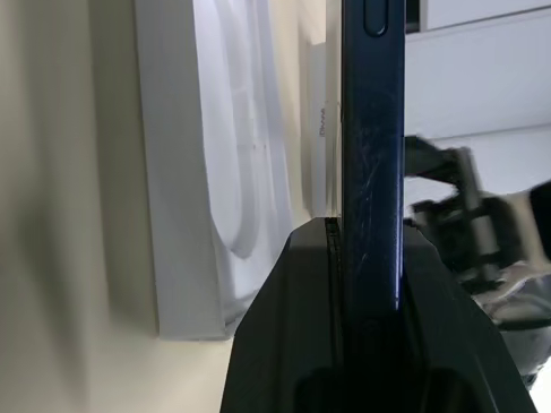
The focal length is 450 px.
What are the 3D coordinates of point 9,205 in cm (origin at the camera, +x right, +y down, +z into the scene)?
(-6.3, 0.0, 11.1)

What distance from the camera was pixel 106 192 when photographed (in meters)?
0.14

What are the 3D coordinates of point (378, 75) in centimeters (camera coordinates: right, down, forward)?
(1.5, -1.9, 6.5)

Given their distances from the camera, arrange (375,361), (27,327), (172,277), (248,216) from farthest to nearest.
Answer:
(248,216)
(172,277)
(27,327)
(375,361)

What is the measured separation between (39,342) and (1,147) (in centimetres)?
4.8

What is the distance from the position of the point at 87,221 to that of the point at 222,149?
104 mm

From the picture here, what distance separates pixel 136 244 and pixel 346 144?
108 mm

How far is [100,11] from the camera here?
152mm

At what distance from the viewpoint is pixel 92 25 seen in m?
0.15

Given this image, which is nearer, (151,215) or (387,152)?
(387,152)

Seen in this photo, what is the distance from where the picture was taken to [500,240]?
0.22 metres

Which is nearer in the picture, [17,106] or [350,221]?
[350,221]

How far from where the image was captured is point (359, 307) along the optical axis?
0.06 m

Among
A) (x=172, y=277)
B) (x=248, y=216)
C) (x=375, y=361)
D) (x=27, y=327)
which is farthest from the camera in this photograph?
(x=248, y=216)

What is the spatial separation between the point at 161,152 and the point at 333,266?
108 millimetres

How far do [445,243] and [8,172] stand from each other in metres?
0.20

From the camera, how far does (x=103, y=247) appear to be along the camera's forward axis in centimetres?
14.0

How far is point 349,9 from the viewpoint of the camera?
0.07 meters

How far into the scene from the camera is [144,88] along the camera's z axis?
16.7cm

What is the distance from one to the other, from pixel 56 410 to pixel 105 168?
7.0 centimetres

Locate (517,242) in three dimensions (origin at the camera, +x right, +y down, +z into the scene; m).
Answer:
(0.127, 0.019, 0.225)

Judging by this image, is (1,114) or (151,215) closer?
(1,114)

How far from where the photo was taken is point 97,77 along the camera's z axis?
147mm
